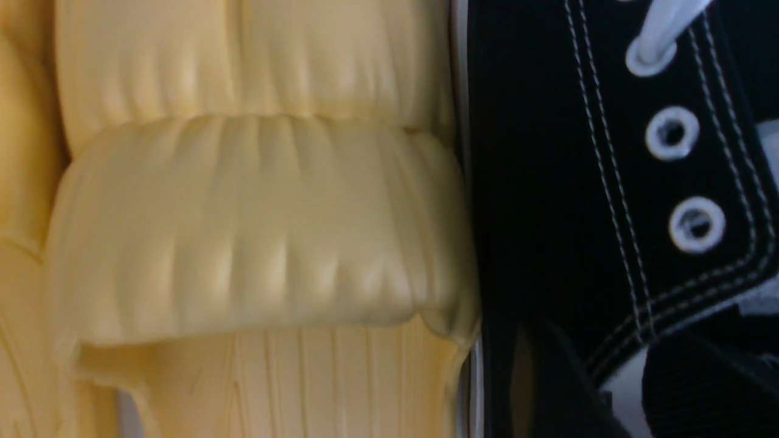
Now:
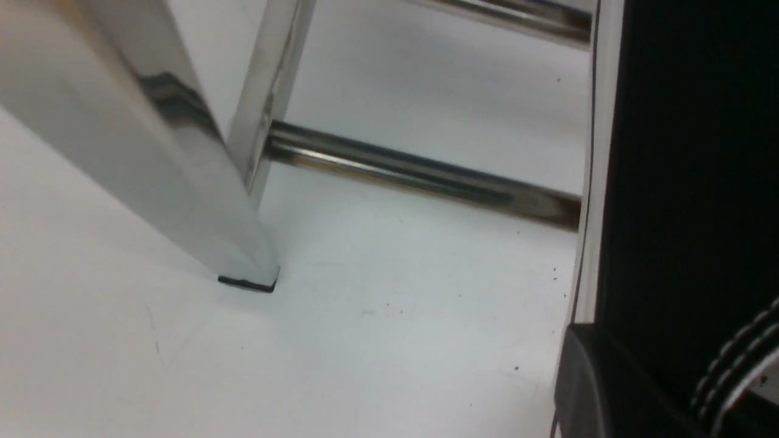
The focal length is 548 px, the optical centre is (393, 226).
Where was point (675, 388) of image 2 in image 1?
on the gripper
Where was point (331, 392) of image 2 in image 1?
out of view
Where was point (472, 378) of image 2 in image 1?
out of view
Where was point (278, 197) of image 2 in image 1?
out of view
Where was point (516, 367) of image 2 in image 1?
out of view
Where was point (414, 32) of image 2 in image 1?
out of view
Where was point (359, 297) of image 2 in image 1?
out of view
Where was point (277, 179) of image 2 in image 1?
out of view
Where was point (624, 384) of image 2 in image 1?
on the gripper
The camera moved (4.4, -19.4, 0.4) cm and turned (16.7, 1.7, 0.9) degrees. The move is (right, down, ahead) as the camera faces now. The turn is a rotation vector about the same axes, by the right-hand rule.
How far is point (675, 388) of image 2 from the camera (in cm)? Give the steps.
Match in image 1: it moves with the camera, so can't triangulate
Depth by eye ≈ 9.7 cm
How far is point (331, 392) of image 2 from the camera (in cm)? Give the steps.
Match in image 1: out of view, so can't triangulate
Depth by eye ≈ 21.2 cm
